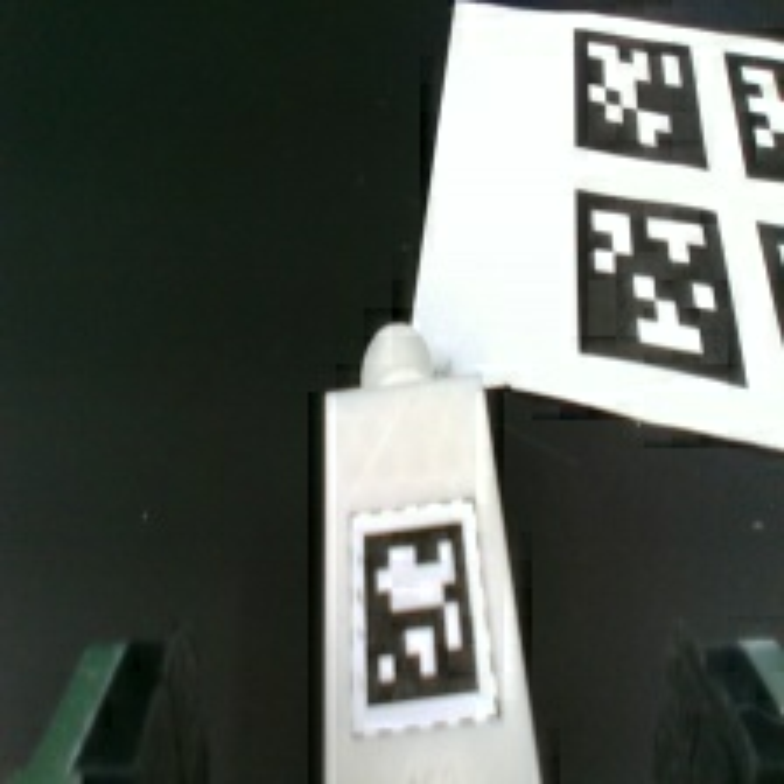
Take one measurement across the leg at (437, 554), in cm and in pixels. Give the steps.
True span ≈ 3.5 cm
Edges: (323, 554), (509, 554)
Span in the image = 509 − 323 = 186 px
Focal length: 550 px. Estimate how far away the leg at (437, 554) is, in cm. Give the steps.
Distance = focal length × true span ÷ span in the image = 550 × 3.5 ÷ 186 = 10.3 cm
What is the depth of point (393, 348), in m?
0.14
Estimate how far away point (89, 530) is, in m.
0.15
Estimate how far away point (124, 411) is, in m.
0.17
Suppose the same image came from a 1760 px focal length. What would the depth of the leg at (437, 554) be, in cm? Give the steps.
Distance = focal length × true span ÷ span in the image = 1760 × 3.5 ÷ 186 = 33.1 cm
